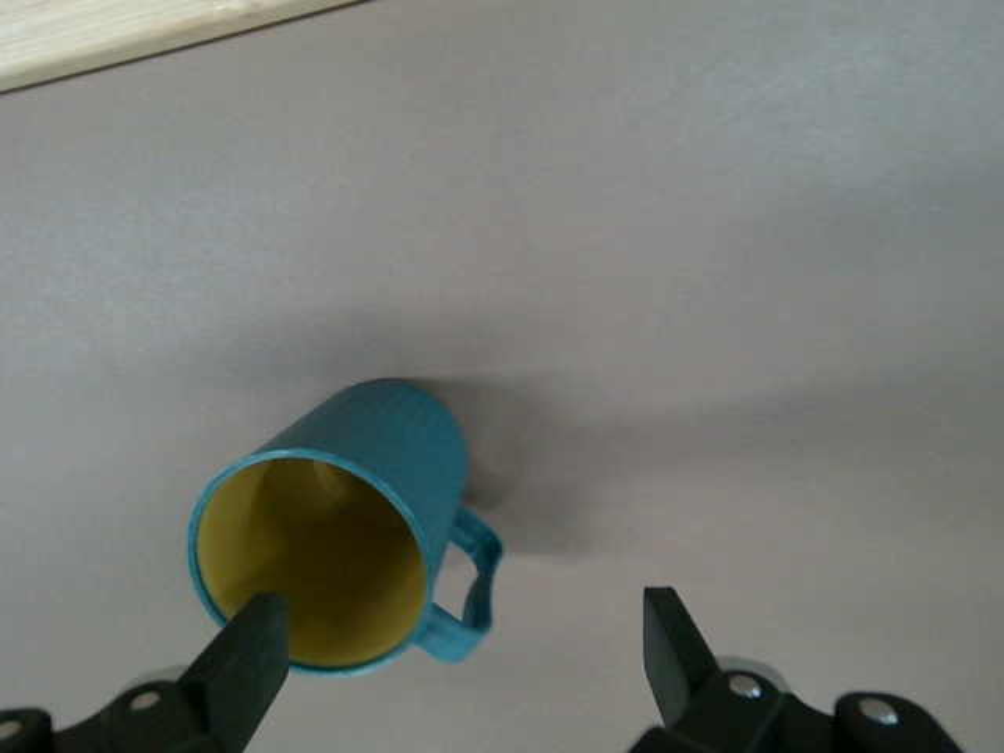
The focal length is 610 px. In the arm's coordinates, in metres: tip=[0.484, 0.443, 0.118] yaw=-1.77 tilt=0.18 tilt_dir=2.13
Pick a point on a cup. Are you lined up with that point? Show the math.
Cup: at (349, 524)
Where the gripper would land: (511, 451)
Error right in the picture ≈ -0.072 m
Error up in the picture ≈ -0.030 m
Picture right, in the arm's axes = (cos(yaw), sin(yaw)) = (cos(-1.77), sin(-1.77)) = (-0.198, -0.980)
Picture up, in the arm's axes = (-sin(yaw), cos(yaw)) = (0.980, -0.198)
Move = error right * picture right + error up * picture up = -0.072 * (-0.198, -0.980) + (-0.030) * (0.980, -0.198) = (-0.015, 0.076) m
Target = tip + move = (0.484, 0.443) + (-0.015, 0.076) = (0.469, 0.519) m
Distance to move = sqrt((-0.015)^2 + 0.076^2) = 0.077 m
Lined up (within 0.02 m)? 0.077 >= 0.02, so no
